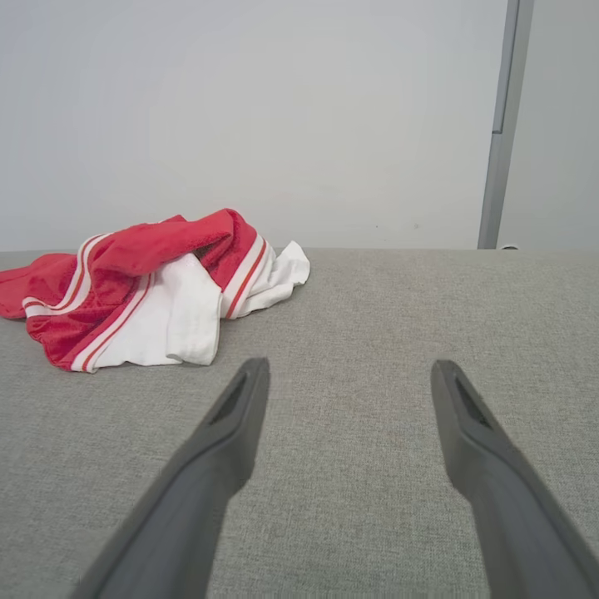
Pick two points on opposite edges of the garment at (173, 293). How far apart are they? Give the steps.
True size: about 23.4 cm
Endpoints: (26, 327), (309, 263)
Apparent size = sqrt((309 - 26)^2 + (327 - 263)^2) = 290 px
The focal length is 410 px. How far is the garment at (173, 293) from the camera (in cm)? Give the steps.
Depth = focal length * true size / apparent size = 410 * 23.4 / 290 = 33.1 cm
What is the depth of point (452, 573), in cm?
18.1
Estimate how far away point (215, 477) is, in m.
0.076
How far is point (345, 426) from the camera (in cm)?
24.6
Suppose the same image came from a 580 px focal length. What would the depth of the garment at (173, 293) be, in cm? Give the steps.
Depth = focal length * true size / apparent size = 580 * 23.4 / 290 = 46.8 cm
